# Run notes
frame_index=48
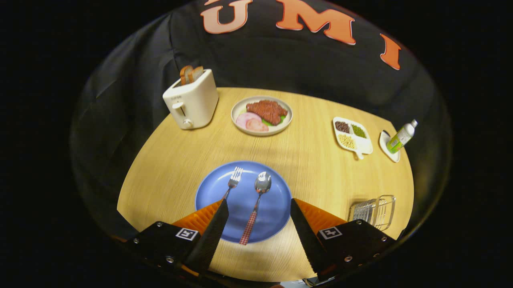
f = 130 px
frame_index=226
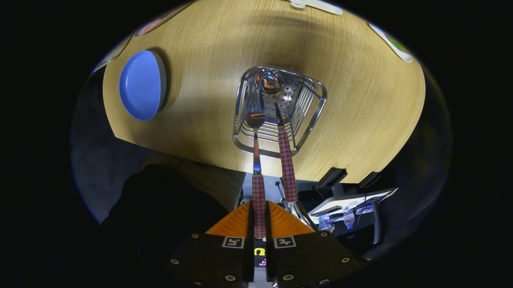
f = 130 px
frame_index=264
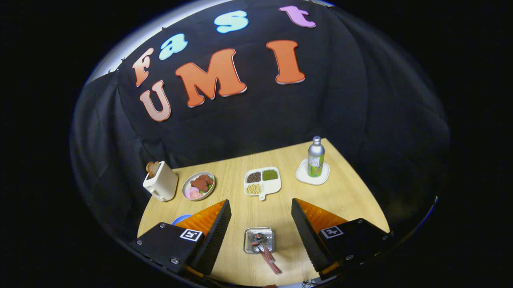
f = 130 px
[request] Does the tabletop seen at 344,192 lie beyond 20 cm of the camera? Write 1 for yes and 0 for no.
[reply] 1
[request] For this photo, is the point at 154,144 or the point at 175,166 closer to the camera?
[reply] the point at 154,144
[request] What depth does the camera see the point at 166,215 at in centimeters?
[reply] 45.1 cm
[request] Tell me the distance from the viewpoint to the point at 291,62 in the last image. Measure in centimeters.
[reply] 49.5 cm
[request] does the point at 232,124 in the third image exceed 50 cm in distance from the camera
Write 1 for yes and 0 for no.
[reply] 1
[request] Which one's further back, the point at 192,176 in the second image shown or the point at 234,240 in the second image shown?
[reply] the point at 192,176 in the second image shown
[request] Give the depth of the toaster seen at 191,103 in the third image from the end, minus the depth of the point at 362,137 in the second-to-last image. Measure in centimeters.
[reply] 8.9 cm
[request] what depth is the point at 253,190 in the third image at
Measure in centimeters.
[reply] 50.8 cm
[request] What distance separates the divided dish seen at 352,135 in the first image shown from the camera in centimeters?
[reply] 37.1 cm
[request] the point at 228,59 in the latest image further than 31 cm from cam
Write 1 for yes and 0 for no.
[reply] 1
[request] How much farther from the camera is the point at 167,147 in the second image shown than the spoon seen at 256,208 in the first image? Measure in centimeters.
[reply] 8.3 cm
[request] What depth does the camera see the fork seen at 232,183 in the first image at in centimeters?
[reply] 28.6 cm
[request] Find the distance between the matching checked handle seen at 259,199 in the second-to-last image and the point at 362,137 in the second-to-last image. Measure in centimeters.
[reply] 25.7 cm
